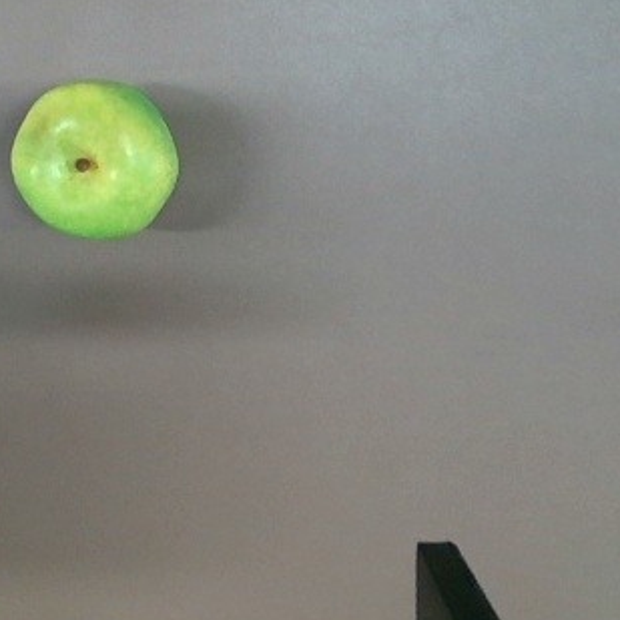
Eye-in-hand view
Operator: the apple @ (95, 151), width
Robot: My estimate is 7.9 cm.
